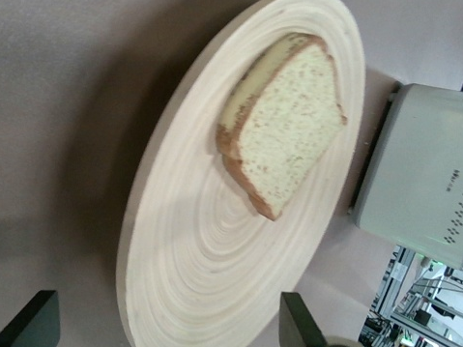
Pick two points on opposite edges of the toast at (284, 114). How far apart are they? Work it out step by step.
Real size ≈ 11.0 cm
Endpoints: (236, 181), (328, 53)
Size in pixels = sqrt((328 - 236)^2 + (181 - 53)^2) = 158 px
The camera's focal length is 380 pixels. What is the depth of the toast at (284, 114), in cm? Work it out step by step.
Depth = focal length * real size / size in pixels = 380 * 11.0 / 158 = 26.5 cm
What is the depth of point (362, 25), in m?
0.411
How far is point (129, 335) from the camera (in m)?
0.206
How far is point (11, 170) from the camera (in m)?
0.171
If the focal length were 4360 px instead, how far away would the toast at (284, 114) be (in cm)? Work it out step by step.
Depth = focal length * real size / size in pixels = 4360 * 11.0 / 158 = 303.5 cm
